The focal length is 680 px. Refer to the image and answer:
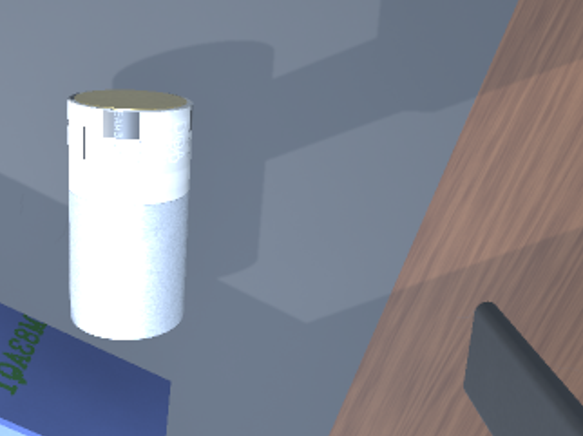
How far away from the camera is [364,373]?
0.603ft

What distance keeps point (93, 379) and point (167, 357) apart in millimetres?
22

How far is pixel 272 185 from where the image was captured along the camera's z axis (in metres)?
0.163

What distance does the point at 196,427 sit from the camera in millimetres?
183

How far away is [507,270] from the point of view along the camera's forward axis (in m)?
0.178

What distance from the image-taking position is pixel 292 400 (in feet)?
0.603

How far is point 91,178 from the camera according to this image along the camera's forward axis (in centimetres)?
13.3

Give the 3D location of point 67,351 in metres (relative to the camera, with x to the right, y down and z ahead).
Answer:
(-0.055, 0.033, 0.162)

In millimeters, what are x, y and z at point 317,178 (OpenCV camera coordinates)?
(6, -9, 164)

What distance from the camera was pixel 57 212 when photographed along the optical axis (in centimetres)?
15.9

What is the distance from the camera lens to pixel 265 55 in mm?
153

